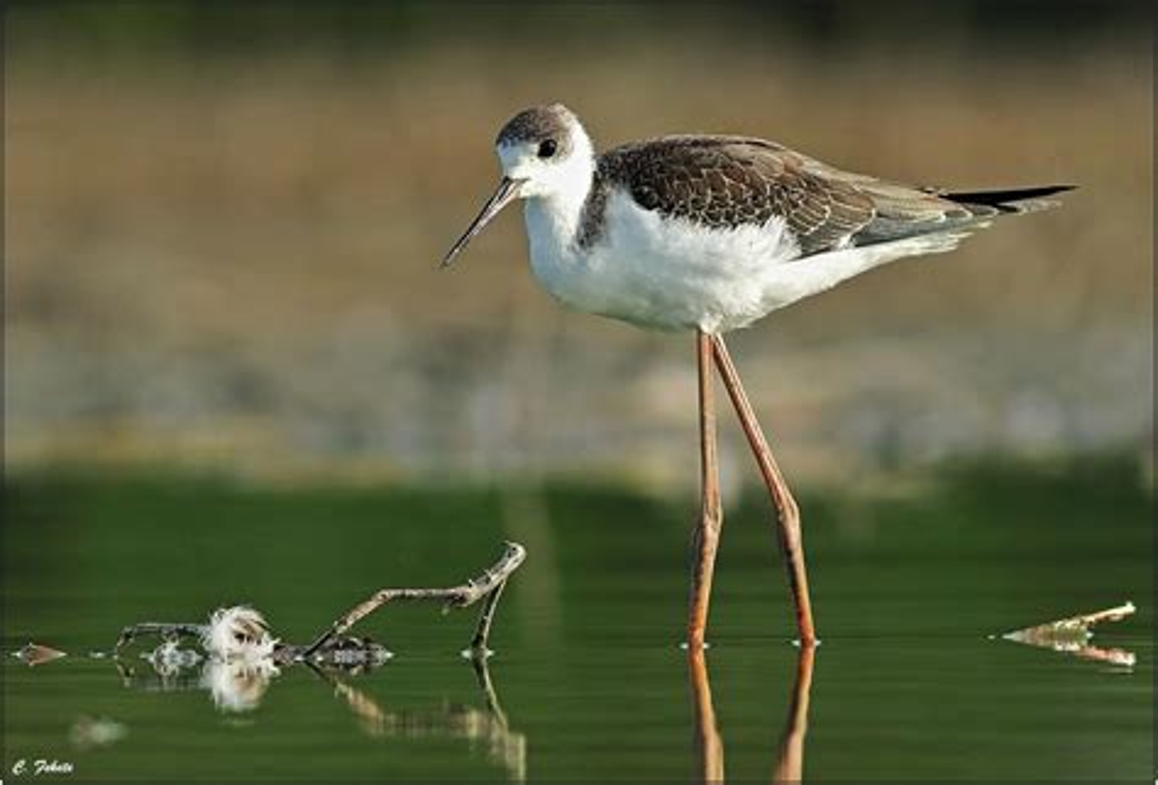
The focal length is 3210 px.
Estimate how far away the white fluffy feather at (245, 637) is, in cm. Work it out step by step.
Edges: (201, 640), (278, 640)
Physical span ≈ 24.0 cm
Span in the image = 278 - 201 = 77 px
Distance = focal length × physical span / span in the image = 3210 × 24.0 / 77 = 1000.5 cm
